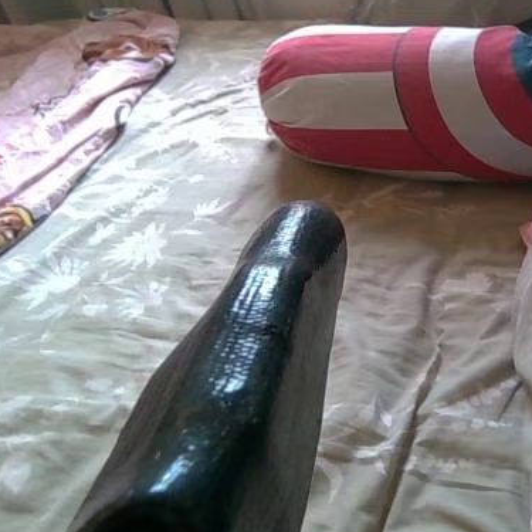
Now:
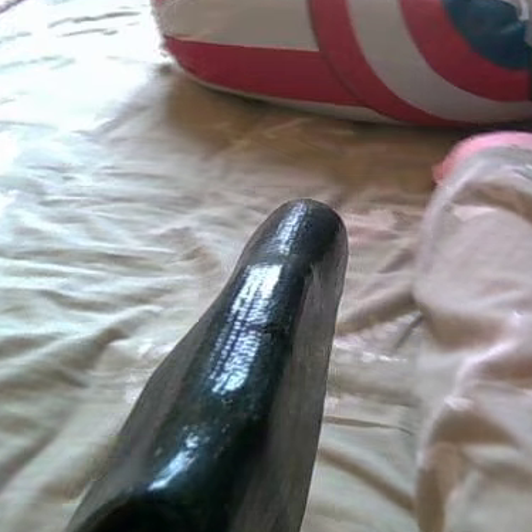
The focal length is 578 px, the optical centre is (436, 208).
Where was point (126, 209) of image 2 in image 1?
hidden
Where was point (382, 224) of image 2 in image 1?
[478, 289]
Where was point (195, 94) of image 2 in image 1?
[299, 168]
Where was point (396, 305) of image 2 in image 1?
[499, 371]
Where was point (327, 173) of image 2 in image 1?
[421, 239]
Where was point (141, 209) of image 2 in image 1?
hidden
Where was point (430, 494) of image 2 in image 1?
out of view
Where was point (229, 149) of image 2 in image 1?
hidden
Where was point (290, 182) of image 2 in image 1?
[389, 251]
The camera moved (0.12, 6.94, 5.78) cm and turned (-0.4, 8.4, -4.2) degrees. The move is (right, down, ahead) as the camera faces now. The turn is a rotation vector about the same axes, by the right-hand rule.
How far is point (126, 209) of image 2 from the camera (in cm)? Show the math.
In image 1: hidden, so can't triangulate
Depth by eye ≈ 57.0 cm
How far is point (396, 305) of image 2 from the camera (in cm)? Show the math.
In image 1: (499, 371)
Lens distortion: small
With the camera's turn undone = (499, 371) rotated by (0.4, -8.4, 4.2) degrees = (402, 367)
Parallax in y = 367 - 305 = 62 px
Pixels from centre = 367 - 208 = 159 px
Depth = (focal length · move down - pixels from centre · move ahead) / parallax = (578 · 6.94 - 159 · 5.78) / 62 = (4011.32 - 919.02) / 62 = 3092.3 / 62 = 49.9 cm
